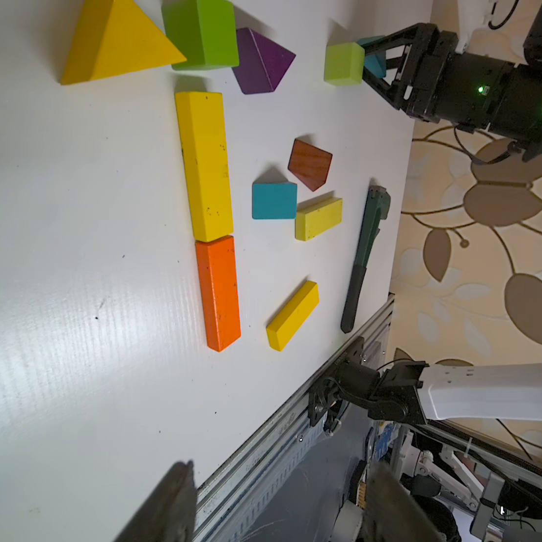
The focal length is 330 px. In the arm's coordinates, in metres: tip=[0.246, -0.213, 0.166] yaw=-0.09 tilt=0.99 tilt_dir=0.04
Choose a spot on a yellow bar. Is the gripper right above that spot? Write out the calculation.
Yellow bar: pixel (201, 123)
Going straight down, the gripper lands at: (41, 336)
Gap right in the image ≈ 0.109 m
Gap up in the image ≈ 0.103 m
Image right, in the arm's axes = (cos(yaw), sin(yaw)) = (cos(-0.09), sin(-0.09)) = (0.996, -0.090)
Image up, in the arm's axes = (-sin(yaw), cos(yaw)) = (0.090, 0.996)
Move = gap right × image right + gap up × image up = 0.109 × (0.996, -0.090) + 0.103 × (0.090, 0.996) = (0.118, 0.093) m
Goal = tip + move = (0.246, -0.213) + (0.118, 0.093) = (0.364, -0.120) m
Length of the move = √(0.118² + 0.093²) = 0.150 m
Lined up (within 0.02 m)? 0.150 ≥ 0.02, so no
